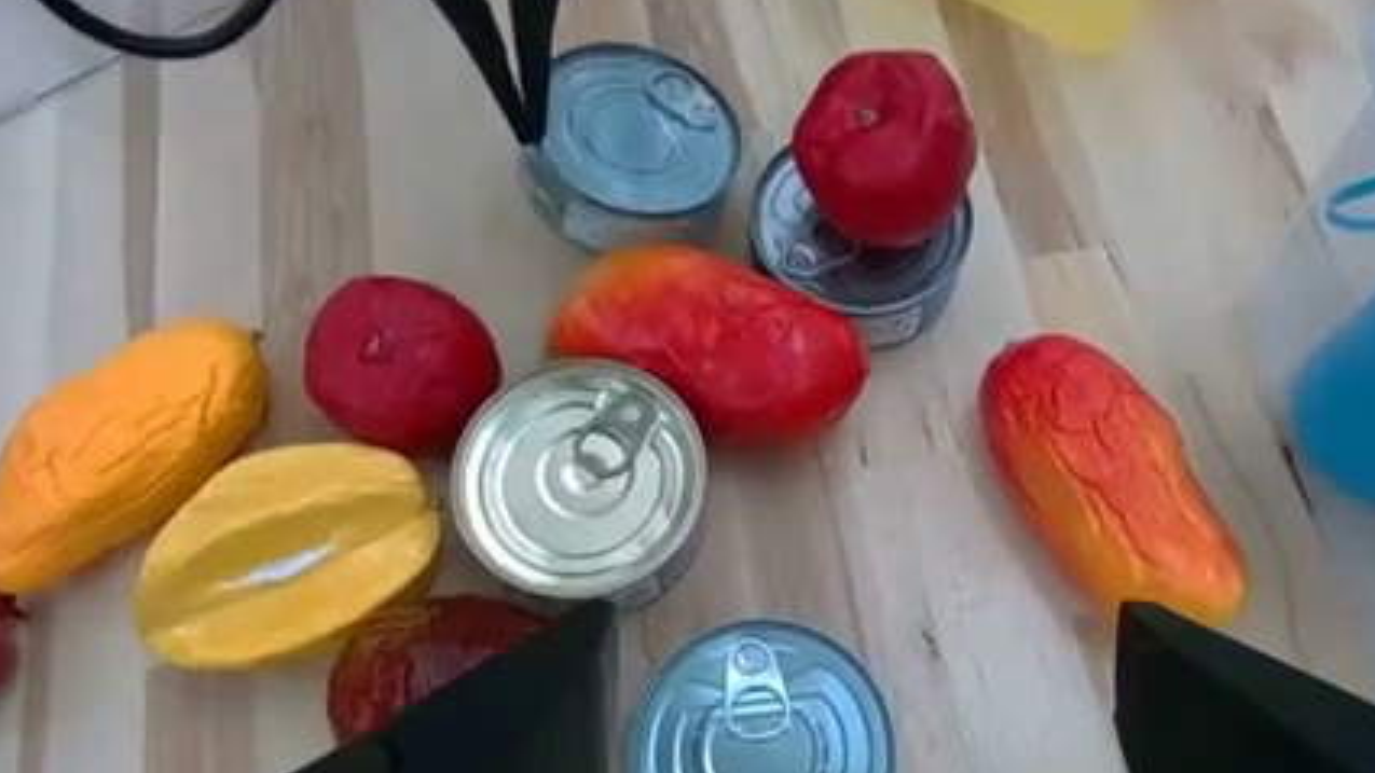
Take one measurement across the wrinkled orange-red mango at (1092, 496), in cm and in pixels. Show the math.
Physical size ≈ 5.6 cm
Edges: (1032, 528), (1182, 451)
Size in pixels = √((1182 - 1032)² + (528 - 451)²) = 169 px
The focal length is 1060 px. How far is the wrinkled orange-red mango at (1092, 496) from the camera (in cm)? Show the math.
Depth = focal length · physical size / size in pixels = 1060 · 5.6 / 169 = 35.1 cm
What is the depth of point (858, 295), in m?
0.399
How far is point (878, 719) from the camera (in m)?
0.339
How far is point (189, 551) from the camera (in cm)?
34.3
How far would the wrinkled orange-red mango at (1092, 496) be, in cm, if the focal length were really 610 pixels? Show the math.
Depth = focal length · physical size / size in pixels = 610 · 5.6 / 169 = 20.2 cm
